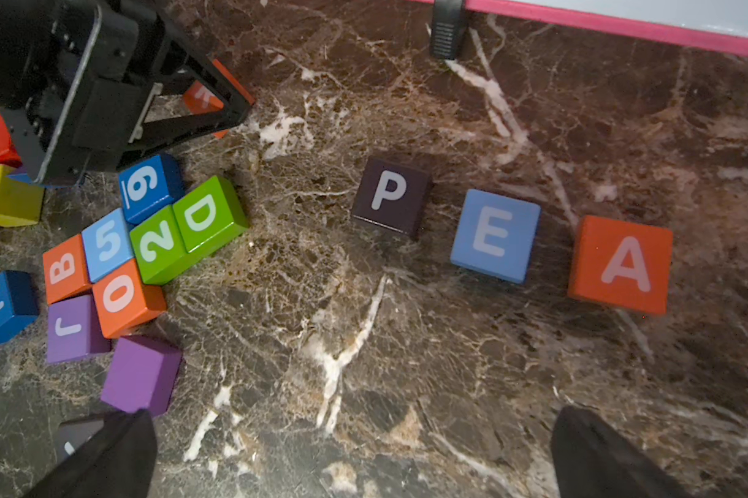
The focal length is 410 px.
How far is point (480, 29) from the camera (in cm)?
20.9
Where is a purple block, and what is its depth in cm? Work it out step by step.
Location: (145, 365)
Edge pixels: (109, 367), (173, 384)
Size in the image = √((173 − 109)² + (384 − 367)²) = 66 px
Actual size ≈ 3.3 cm
Distance = focal length × actual size / size in the image = 410 × 3.3 / 66 = 20.5 cm
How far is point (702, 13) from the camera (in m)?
0.15
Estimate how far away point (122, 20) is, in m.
0.14
